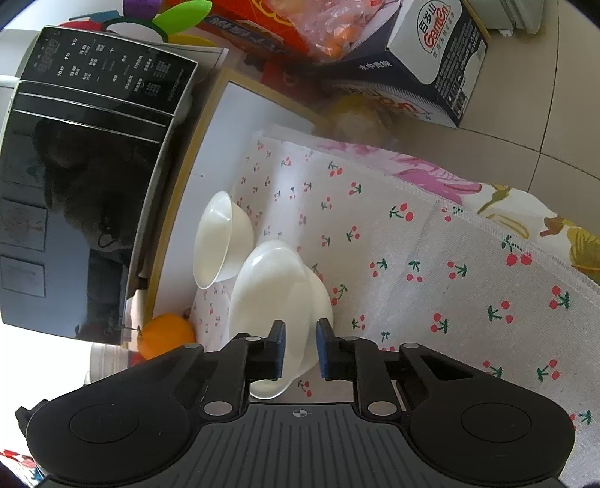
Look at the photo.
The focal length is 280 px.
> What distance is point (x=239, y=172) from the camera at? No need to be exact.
That's 0.37 meters.
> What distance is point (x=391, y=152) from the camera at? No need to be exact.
That's 0.20 meters.
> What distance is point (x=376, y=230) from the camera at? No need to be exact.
That's 0.18 meters.
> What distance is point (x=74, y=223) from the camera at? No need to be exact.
That's 0.27 meters.
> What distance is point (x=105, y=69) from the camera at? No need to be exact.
That's 0.20 meters.
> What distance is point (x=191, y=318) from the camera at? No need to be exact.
That's 0.44 meters.
